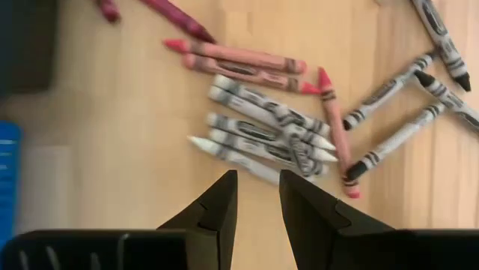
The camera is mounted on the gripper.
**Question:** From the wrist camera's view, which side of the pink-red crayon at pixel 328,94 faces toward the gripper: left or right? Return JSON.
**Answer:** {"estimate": "left"}

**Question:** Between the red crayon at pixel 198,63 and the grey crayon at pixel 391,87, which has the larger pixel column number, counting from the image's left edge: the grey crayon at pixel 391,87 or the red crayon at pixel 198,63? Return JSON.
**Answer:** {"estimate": "the grey crayon"}

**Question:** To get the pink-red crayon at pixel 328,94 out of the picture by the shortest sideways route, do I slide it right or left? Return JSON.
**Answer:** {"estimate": "right"}

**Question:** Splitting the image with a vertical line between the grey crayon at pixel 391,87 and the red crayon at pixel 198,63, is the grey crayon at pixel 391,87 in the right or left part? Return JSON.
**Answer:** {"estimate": "right"}

